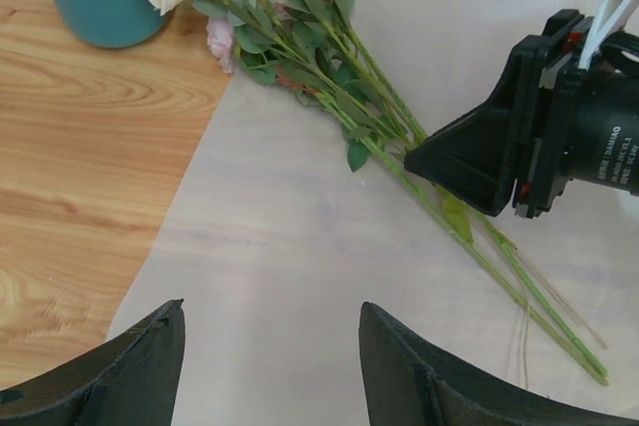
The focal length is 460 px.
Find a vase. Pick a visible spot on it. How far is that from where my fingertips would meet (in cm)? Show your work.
Where the fingertips would meet: pixel (270, 311), depth ≈ 14.9 cm
Vase: pixel (113, 23), depth ≈ 37.4 cm
Ahead = object depth − fingertip depth = 37.4 − 14.9 = 22.5 cm
Right of the fingertips ≈ -13.3 cm
Down from the fingertips ≈ -21.1 cm
Distance = √(ahead² + right² + down²) = √(22.5² + (-13.3)² + (-21.1)²) = 33.6 cm
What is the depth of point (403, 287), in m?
0.366
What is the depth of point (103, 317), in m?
0.353
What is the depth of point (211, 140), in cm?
38.8
